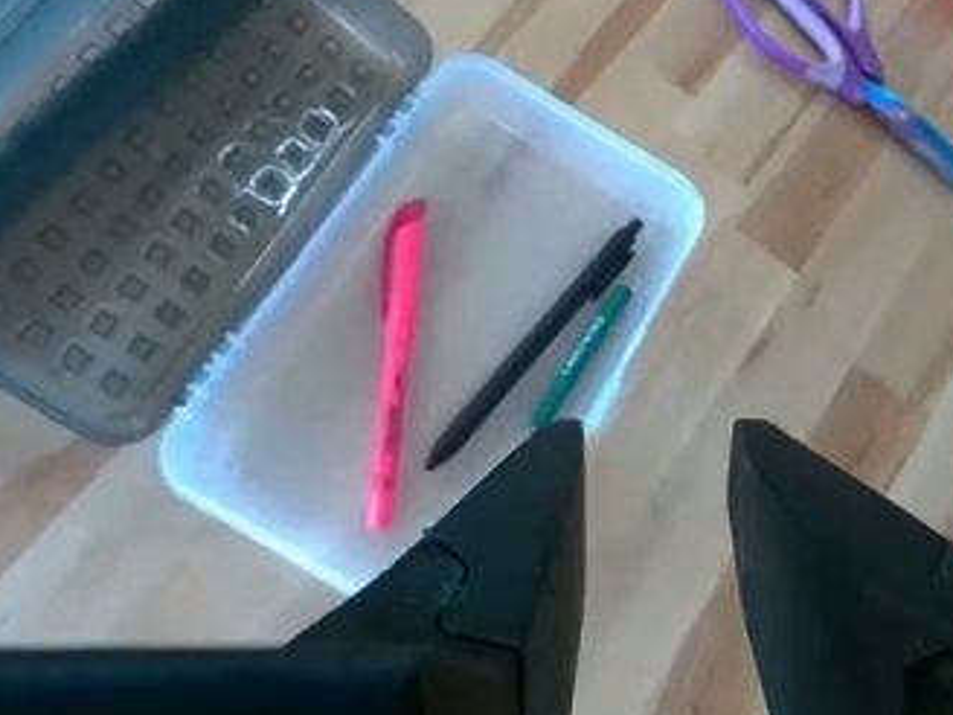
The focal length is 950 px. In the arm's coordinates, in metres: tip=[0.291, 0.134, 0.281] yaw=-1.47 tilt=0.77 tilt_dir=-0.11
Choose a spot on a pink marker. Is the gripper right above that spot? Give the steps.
Pink marker: pixel (396, 361)
Spot straight below the gripper: (465, 638)
Gap right in the image ≈ -0.035 m
Gap up in the image ≈ 0.107 m
Image right, in the arm's axes = (cos(yaw), sin(yaw)) = (cos(-1.47), sin(-1.47)) = (0.101, -0.995)
Image up, in the arm's axes = (-sin(yaw), cos(yaw)) = (0.995, 0.101)
Move = gap right * image right + gap up * image up = -0.035 * (0.101, -0.995) + 0.107 * (0.995, 0.101) = (0.103, 0.046) m
New position = tip + move = (0.291, 0.134) + (0.103, 0.046) = (0.394, 0.180) m
Distance to move = sqrt(0.103^2 + 0.046^2) = 0.113 m
Lined up (within 0.02 m)? 0.113 >= 0.02, so no
